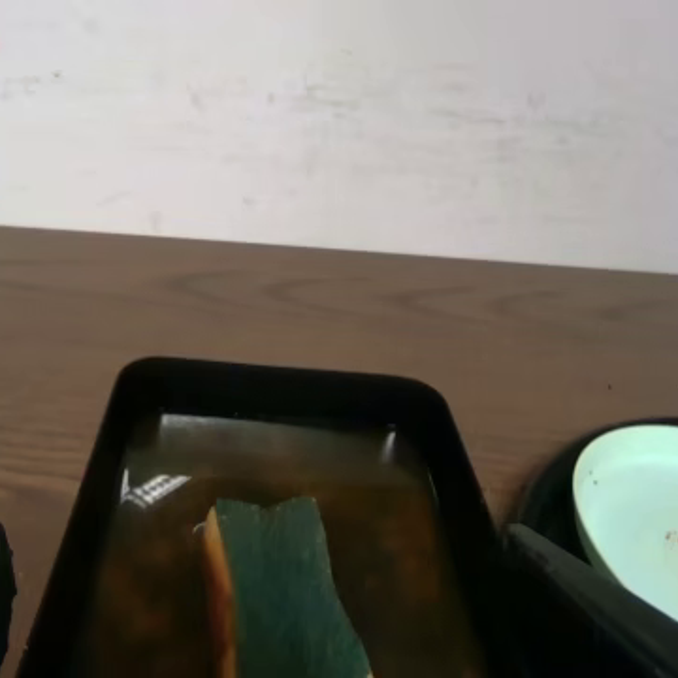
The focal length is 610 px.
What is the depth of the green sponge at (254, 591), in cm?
24.9
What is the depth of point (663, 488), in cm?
35.3
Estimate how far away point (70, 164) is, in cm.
57.1
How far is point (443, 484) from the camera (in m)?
0.33
